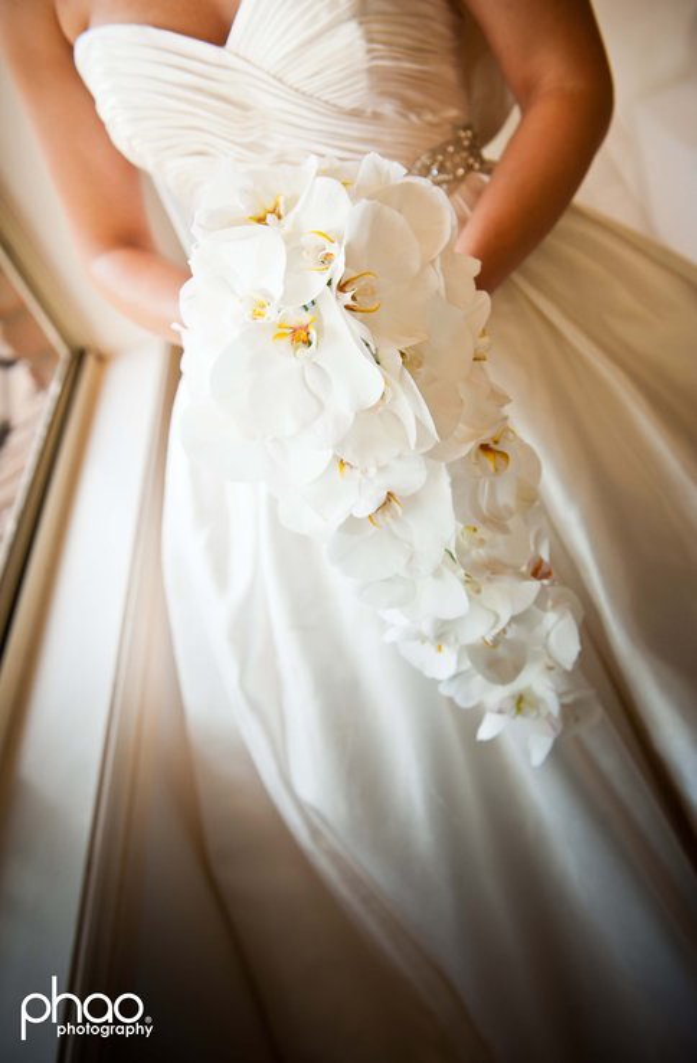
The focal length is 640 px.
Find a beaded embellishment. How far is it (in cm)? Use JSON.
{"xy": [452, 159], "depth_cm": 73.0}
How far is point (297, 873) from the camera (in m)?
0.750
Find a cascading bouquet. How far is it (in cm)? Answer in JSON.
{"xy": [379, 422], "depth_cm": 40.9}
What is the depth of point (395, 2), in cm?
68.2
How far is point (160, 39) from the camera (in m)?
0.688
